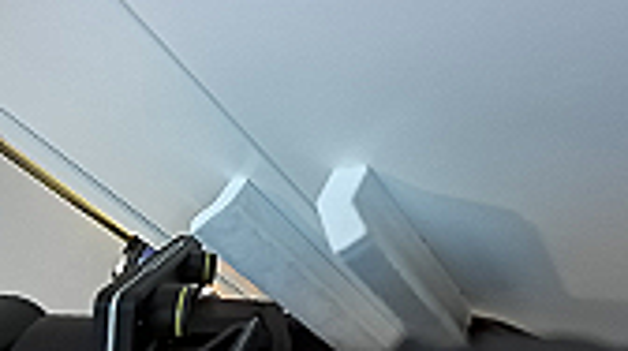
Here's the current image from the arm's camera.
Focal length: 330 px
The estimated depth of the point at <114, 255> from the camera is 1.8 m.
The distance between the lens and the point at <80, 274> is 1.7 m.
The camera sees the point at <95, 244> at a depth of 1.8 m.
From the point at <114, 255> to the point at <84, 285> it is 0.2 m.
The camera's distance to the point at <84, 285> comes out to 1.7 m.
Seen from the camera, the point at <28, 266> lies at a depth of 1.6 m.
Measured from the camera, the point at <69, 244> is 1.7 m away.
